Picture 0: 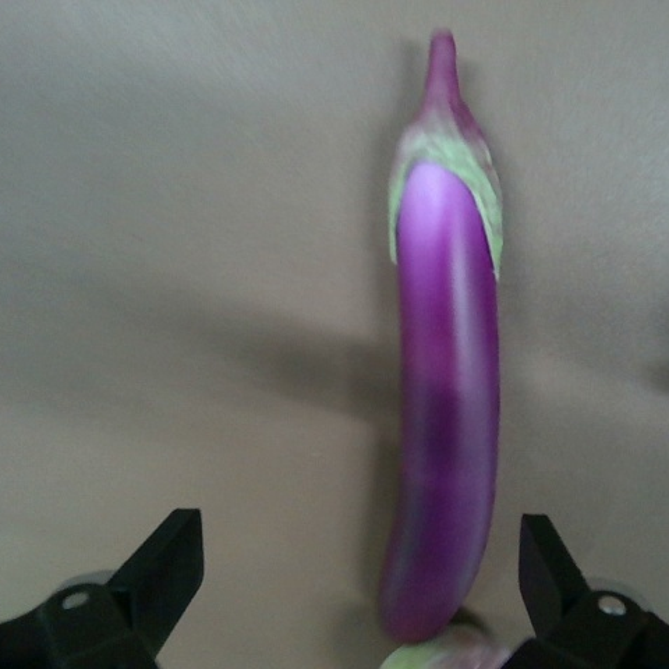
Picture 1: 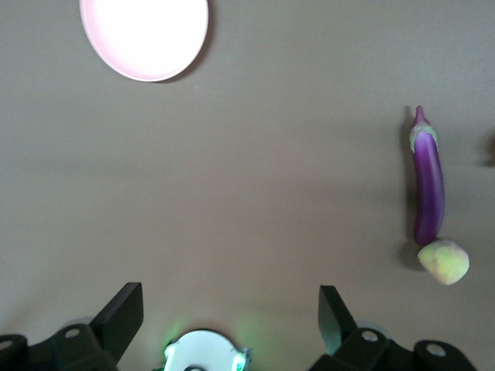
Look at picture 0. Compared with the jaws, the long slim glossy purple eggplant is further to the right in the image.
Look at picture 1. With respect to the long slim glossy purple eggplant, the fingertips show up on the left side of the frame.
